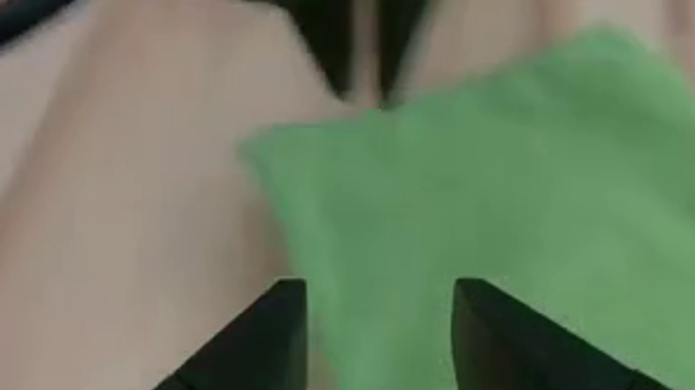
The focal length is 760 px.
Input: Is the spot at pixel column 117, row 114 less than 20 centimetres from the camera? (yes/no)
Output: No.
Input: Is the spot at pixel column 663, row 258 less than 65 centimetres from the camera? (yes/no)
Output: Yes.
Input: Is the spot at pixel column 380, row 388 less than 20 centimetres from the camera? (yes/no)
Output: No.
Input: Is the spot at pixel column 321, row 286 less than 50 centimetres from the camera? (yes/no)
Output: Yes.
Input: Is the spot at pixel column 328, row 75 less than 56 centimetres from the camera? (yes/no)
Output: Yes.
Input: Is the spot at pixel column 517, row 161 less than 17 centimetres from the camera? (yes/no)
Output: No.
